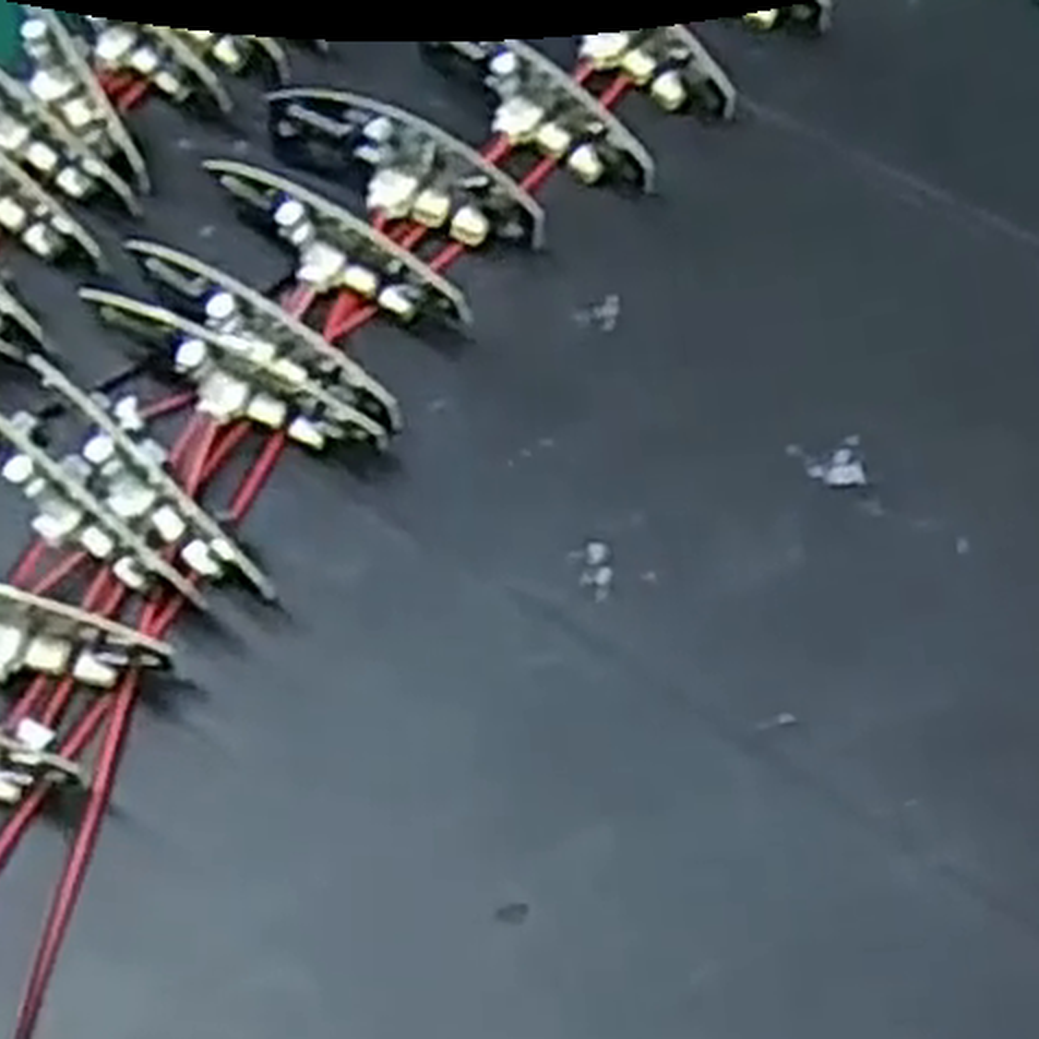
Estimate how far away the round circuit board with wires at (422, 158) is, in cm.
33.0
